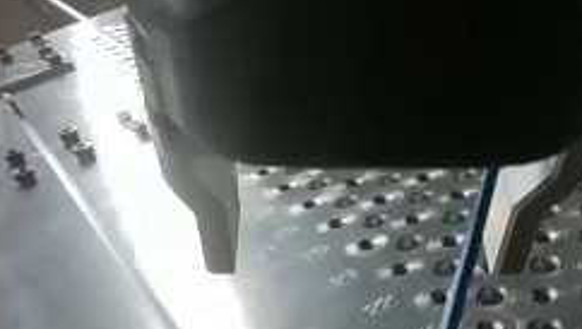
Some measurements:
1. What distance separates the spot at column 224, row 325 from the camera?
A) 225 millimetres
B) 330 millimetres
A
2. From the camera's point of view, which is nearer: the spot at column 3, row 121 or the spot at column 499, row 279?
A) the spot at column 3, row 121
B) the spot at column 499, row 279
B
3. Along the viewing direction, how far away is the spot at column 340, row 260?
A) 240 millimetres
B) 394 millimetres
A
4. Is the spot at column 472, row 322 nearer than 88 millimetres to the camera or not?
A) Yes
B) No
B
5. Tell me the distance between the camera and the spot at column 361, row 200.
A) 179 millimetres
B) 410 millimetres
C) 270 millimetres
C
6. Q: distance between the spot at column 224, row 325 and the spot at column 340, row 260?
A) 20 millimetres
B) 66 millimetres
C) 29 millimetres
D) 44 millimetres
D
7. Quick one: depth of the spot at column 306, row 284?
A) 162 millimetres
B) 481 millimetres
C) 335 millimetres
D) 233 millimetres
D
